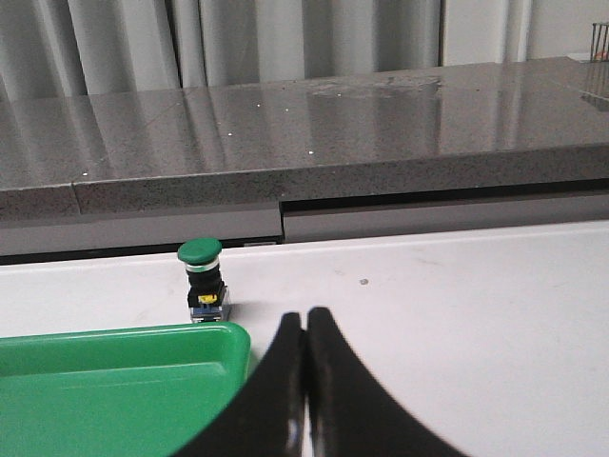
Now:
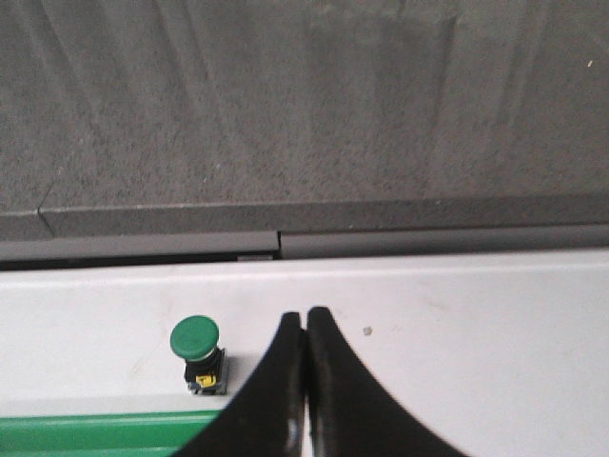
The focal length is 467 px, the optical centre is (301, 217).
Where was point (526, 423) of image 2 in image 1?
[525, 335]
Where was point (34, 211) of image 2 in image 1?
[68, 184]
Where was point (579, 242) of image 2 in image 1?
[563, 217]
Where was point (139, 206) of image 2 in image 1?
[158, 176]
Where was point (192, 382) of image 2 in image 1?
[195, 306]
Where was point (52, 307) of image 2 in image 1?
[70, 279]
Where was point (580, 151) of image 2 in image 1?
[546, 133]
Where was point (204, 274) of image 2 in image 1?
hidden
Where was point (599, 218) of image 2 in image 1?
[571, 178]
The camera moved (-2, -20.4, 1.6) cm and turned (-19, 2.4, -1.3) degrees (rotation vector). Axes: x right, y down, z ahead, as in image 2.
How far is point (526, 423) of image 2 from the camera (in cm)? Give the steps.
In image 1: (525, 335)
Lens distortion: small
With the camera's turn undone = (525, 335) rotated by (19, -2.4, 1.3) degrees = (495, 182)
Parallax in y = 182 - 423 = -241 px
Pixels from centre = 182 - 217 = -35 px
Depth = (focal length * move down - pixels from centre * move ahead) / parallax = (467 * (-20.4) - (-35) * 1.6) / (-241) = (-9526.8 - (-56)) / (-241) = -9470.8 / (-241) = 39.3 cm
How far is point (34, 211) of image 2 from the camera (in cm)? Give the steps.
In image 1: (68, 184)
Lens distortion: small
With the camera's turn undone = (68, 184) rotated by (19, -2.4, 1.3) degrees = (24, 9)
Parallax in y = 9 - 211 = -202 px
Pixels from centre = 9 - 217 = -208 px
Depth = (focal length * move down - pixels from centre * move ahead) / parallax = (467 * (-20.4) - (-208) * 1.6) / (-202) = (-9526.8 - (-332.8)) / (-202) = -9194 / (-202) = 45.5 cm
